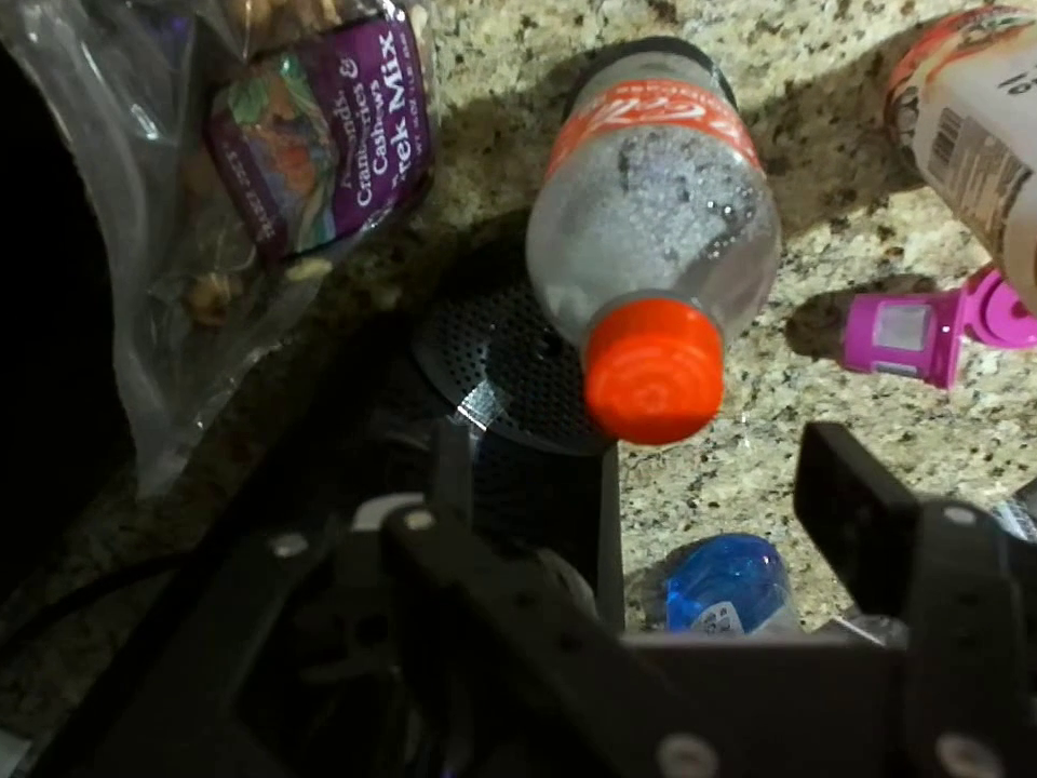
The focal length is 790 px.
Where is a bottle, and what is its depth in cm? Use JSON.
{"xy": [651, 239], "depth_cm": 18.9}
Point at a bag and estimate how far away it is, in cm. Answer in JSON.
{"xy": [239, 106], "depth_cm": 25.4}
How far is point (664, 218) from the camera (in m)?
0.191
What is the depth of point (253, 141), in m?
0.257
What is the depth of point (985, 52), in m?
0.268
